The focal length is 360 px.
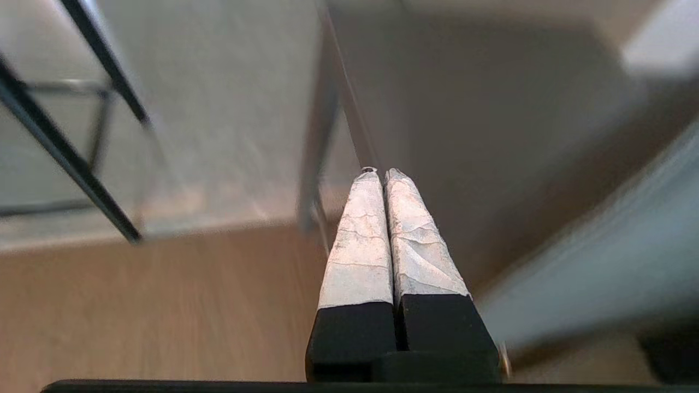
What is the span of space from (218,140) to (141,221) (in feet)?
0.994

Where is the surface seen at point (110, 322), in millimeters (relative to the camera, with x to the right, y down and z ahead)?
(-486, 244, 700)

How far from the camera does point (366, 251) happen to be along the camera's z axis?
0.091m

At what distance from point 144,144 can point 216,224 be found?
32.7 cm

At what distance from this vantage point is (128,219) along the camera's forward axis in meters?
0.822

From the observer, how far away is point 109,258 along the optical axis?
0.765 meters

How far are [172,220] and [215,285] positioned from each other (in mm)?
197

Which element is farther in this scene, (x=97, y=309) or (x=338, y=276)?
(x=97, y=309)

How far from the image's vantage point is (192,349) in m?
0.708

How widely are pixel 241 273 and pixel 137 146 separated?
471 mm

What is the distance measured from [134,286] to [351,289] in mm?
826

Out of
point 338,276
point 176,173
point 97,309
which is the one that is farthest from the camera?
point 176,173

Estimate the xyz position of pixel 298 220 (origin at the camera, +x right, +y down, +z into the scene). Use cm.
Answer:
(-13.8, 5.1, 91.8)

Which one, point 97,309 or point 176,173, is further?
point 176,173

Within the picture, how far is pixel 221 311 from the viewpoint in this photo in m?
0.760

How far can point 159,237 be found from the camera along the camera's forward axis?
815 millimetres

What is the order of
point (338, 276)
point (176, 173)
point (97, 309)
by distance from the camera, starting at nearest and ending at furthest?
point (338, 276), point (97, 309), point (176, 173)

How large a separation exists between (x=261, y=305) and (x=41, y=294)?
43.3cm

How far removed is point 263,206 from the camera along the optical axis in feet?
3.001

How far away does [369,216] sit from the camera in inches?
4.10

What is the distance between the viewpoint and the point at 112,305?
71.8 cm

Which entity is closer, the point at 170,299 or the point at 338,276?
the point at 338,276

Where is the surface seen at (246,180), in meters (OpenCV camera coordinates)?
(-0.282, -0.054, 0.944)
